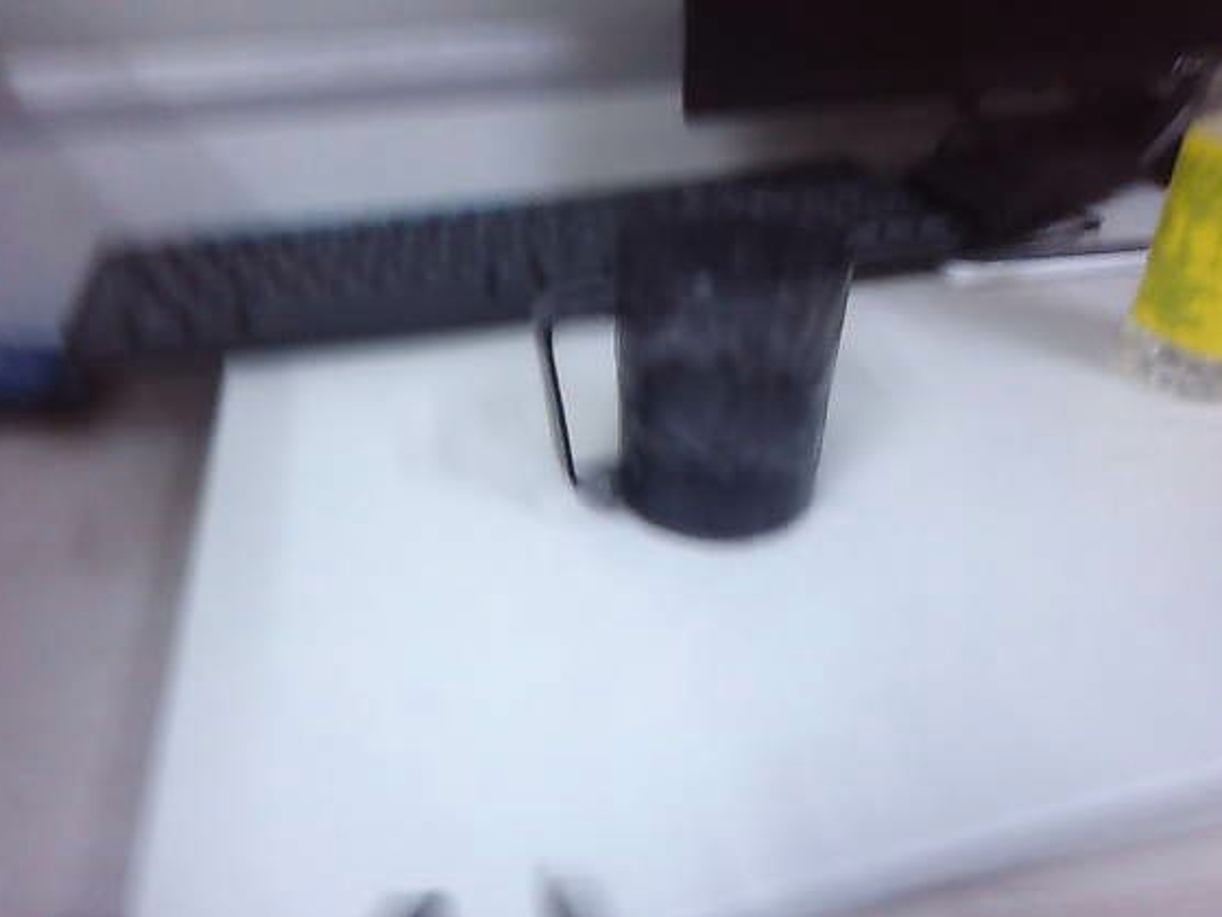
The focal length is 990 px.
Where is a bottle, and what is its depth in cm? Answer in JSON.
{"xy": [1201, 326], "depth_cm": 39.6}
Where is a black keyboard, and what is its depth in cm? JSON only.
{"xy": [208, 295], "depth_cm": 47.2}
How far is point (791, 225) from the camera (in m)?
0.343
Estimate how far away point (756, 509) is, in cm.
33.9
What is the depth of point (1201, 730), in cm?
27.7
